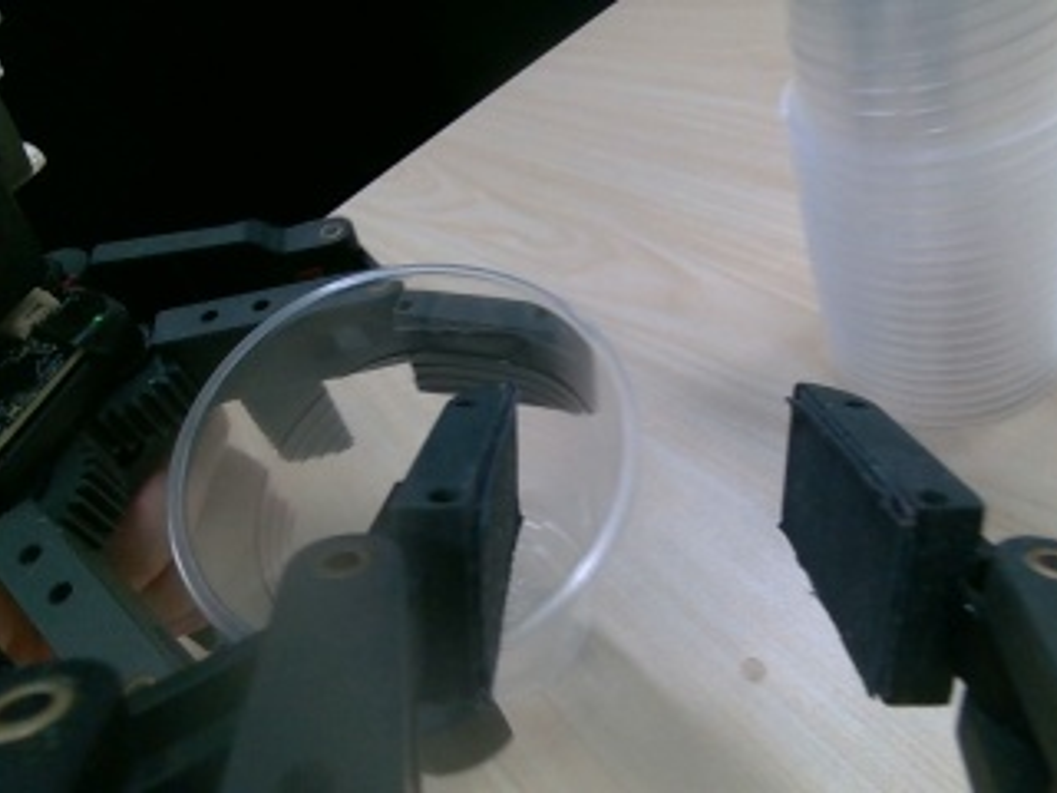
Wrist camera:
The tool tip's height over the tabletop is 10 cm.
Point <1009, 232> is 7 cm above the tabletop.
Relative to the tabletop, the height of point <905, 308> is 5 cm.
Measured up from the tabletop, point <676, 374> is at 0 cm.
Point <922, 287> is 5 cm above the tabletop.
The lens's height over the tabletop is 19 cm.
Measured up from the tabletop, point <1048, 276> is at 5 cm.
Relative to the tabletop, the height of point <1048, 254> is 5 cm.
